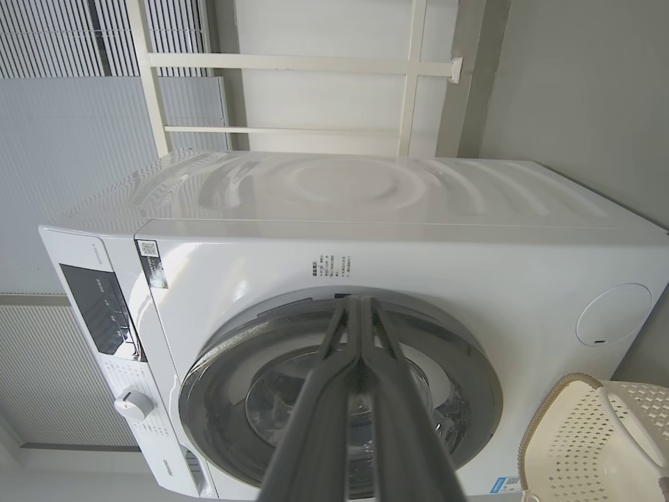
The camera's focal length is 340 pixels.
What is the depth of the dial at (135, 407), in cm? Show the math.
Real size ≈ 5.0 cm
Edges: (121, 393), (145, 417)
Size in the image = √((145 - 121)² + (417 - 393)²) = 34 px
Depth = focal length · real size / size in the image = 340 · 5.0 / 34 = 50.0 cm
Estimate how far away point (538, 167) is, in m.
0.626
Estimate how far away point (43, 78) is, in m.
0.937
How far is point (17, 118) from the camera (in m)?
0.987
